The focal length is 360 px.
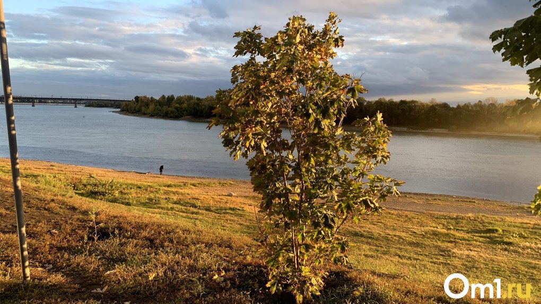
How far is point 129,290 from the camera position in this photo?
17.1ft

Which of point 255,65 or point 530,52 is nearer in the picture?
point 530,52

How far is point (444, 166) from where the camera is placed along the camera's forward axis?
49344mm

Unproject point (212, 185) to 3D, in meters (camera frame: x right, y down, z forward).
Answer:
(-4.60, 2.69, 28.39)

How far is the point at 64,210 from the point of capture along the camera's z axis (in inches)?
374

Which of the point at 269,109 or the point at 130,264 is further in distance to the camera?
the point at 130,264

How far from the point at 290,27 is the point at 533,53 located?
8.68 ft

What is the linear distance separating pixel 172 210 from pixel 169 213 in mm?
976

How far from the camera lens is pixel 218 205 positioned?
17.3 m

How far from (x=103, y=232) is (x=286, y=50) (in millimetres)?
5994

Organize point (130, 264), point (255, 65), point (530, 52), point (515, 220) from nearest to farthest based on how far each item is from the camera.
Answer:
point (530, 52)
point (255, 65)
point (130, 264)
point (515, 220)

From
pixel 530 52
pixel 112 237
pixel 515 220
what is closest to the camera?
pixel 530 52

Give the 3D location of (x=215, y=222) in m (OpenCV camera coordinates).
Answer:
(-1.99, 2.55, 12.77)

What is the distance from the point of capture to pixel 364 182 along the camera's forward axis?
494cm

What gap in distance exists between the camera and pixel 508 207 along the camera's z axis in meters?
25.9

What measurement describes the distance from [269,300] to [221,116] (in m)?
2.77

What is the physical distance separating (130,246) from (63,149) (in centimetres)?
5997

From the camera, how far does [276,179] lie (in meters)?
4.53

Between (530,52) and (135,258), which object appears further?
(135,258)

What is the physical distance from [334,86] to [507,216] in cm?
2148

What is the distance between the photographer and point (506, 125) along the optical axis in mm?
4109

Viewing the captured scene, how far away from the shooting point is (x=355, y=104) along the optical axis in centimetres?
453

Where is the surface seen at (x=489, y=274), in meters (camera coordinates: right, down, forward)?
(5.86, 3.29, 9.51)
